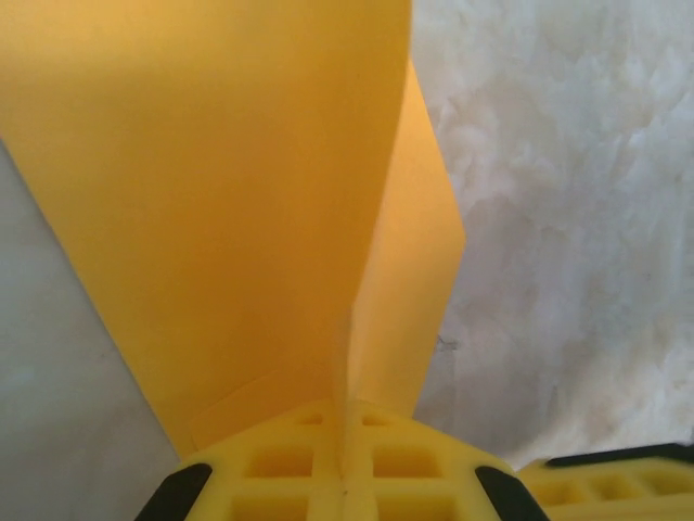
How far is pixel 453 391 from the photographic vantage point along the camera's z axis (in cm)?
13.7

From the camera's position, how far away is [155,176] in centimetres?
8.4

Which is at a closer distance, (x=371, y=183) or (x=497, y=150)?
(x=371, y=183)

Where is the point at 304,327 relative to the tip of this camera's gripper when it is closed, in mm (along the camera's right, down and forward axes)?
(-10, -19, 11)

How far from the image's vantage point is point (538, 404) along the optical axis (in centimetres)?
16.6

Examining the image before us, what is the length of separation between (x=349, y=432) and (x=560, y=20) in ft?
0.55

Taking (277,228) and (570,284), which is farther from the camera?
(570,284)

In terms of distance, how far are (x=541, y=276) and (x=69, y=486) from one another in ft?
0.51

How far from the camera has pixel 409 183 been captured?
4.76 inches

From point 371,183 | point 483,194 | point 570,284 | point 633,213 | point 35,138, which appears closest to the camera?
point 35,138

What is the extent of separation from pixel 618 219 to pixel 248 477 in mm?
198

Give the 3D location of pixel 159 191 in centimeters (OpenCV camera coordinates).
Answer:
(-3.6, -1.4, 8.4)

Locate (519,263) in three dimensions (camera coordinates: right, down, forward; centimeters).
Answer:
(6.5, 0.0, 15.3)

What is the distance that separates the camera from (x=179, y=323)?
0.289ft

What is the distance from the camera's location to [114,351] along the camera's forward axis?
0.271ft

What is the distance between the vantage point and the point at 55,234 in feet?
0.25

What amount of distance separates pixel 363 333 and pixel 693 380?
0.860ft

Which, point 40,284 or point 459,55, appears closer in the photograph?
point 40,284

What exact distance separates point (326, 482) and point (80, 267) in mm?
57

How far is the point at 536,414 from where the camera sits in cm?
16.5

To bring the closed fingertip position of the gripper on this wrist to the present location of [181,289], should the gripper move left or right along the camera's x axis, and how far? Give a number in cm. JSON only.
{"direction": "left", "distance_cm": 3.3}

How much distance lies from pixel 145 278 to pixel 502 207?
0.374ft

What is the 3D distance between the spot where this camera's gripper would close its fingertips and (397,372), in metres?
0.03

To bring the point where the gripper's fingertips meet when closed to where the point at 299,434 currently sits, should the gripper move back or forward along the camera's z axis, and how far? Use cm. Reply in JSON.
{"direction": "back", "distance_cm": 2.1}

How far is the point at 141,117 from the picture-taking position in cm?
8.1

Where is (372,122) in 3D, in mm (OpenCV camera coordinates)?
(8, -37, 112)

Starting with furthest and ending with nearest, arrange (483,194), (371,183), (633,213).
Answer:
1. (633,213)
2. (483,194)
3. (371,183)
